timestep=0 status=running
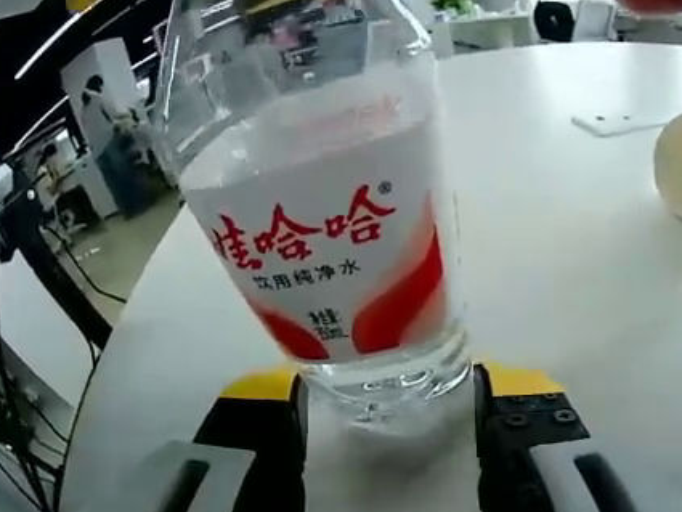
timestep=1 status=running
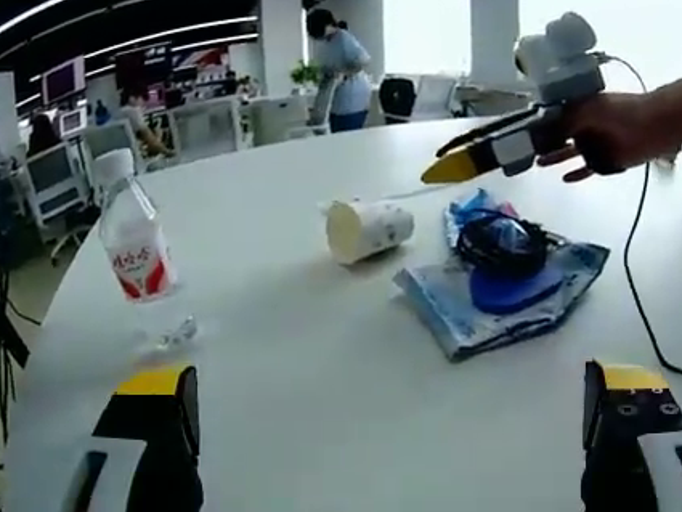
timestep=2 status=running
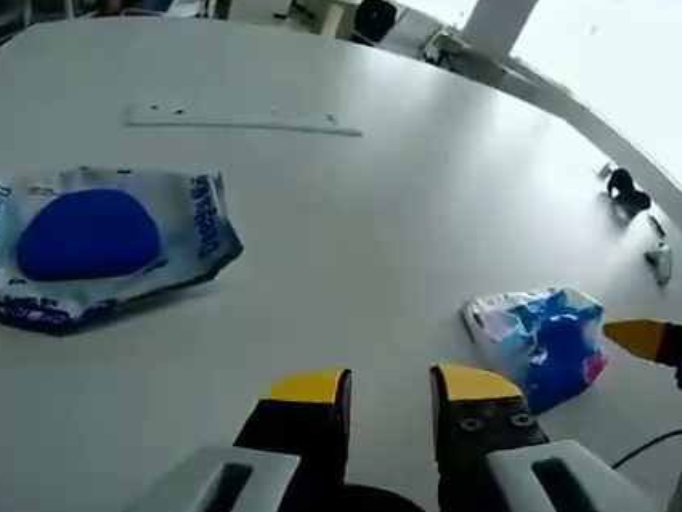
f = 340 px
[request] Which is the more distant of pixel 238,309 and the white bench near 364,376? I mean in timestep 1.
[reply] pixel 238,309
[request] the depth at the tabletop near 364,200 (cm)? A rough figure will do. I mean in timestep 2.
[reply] 33
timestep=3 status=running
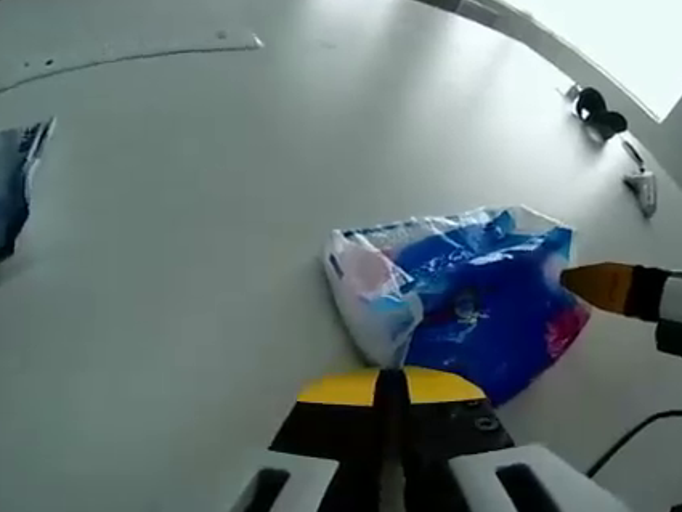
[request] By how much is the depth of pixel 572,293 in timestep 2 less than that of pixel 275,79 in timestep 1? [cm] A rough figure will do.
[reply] 460
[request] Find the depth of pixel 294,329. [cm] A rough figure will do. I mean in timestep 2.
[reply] 21
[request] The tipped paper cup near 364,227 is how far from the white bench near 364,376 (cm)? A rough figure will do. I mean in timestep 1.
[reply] 15
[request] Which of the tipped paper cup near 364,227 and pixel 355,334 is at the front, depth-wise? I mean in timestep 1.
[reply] pixel 355,334
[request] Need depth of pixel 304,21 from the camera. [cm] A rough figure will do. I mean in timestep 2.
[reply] 373
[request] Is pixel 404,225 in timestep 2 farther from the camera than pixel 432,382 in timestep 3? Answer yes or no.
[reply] Yes.
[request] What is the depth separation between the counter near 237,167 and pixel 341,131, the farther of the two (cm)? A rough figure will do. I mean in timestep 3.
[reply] 6
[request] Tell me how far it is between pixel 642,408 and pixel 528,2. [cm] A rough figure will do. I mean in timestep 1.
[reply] 324
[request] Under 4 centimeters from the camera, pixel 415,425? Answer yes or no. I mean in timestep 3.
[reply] No.
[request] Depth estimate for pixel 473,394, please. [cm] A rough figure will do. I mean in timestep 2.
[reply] 8
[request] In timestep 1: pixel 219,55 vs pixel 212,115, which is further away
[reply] pixel 219,55
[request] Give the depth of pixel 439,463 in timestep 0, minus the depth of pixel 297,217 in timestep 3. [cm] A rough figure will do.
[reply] -8
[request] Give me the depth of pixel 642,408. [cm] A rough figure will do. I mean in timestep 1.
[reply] 6
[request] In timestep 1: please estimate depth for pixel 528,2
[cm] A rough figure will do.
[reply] 195
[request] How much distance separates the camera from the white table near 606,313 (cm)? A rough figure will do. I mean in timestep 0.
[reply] 12
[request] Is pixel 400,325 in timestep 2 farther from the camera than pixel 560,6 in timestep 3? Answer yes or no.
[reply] No.
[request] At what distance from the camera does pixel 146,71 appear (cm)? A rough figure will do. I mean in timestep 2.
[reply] 38
